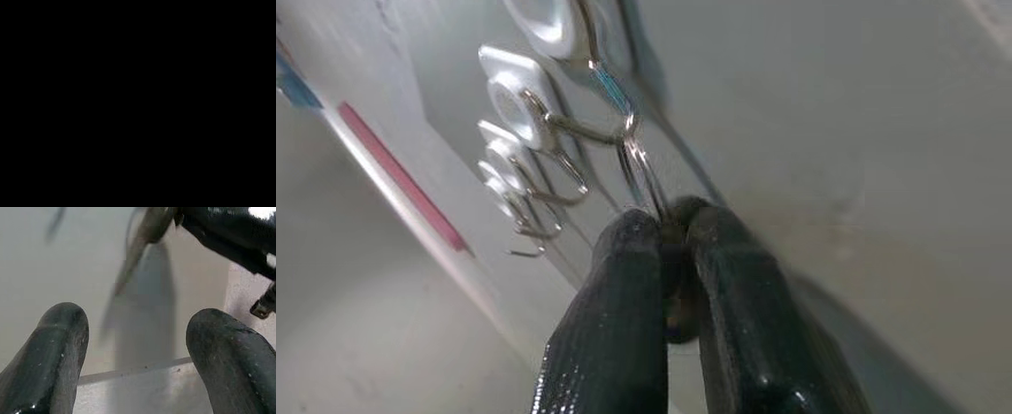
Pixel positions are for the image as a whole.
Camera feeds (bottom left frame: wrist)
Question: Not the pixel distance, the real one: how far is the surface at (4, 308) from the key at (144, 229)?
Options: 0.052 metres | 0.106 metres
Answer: 0.106 metres

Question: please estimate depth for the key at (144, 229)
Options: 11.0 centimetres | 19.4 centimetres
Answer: 19.4 centimetres

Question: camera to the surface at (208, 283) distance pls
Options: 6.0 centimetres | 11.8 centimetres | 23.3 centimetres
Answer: 23.3 centimetres

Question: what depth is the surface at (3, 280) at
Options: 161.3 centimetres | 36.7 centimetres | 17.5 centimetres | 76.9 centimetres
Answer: 17.5 centimetres

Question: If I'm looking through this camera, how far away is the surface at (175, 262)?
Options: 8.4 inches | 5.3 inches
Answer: 8.4 inches

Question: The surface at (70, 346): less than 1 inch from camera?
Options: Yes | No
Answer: No

